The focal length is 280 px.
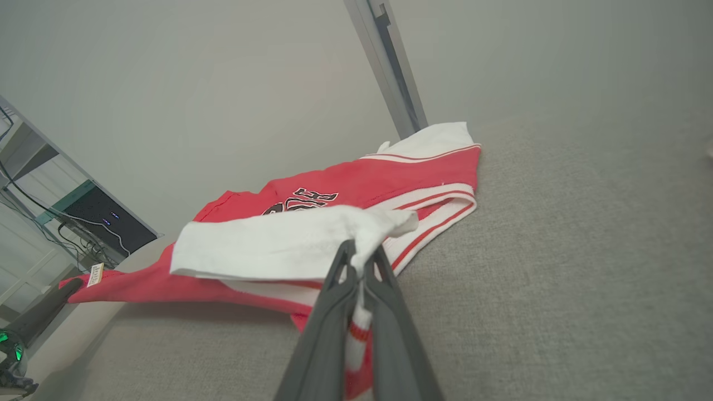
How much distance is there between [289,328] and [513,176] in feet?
0.65

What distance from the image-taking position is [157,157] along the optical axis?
77.1cm

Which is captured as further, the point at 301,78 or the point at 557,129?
the point at 301,78

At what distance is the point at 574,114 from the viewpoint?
9.21 inches

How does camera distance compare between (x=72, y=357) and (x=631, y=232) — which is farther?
(x=72, y=357)

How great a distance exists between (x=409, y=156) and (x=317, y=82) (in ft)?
1.25

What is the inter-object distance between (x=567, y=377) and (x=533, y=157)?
0.16 metres

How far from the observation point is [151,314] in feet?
0.97

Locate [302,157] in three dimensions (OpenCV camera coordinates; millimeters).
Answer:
(-134, -164, 688)

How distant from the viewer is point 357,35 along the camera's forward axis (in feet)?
1.64

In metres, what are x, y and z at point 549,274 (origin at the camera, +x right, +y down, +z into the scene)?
(0.099, 0.027, 0.139)

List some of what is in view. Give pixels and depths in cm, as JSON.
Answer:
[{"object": "grey metal post", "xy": [390, 72], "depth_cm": 53.6}, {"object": "jersey", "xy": [345, 190], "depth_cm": 27.8}]

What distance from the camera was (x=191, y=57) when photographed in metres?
0.58

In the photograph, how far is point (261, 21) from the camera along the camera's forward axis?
0.51 m

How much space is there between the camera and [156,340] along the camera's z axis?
10.00 inches

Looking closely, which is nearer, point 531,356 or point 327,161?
point 531,356

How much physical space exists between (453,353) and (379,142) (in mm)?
553

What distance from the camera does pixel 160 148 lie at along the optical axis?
74.9cm
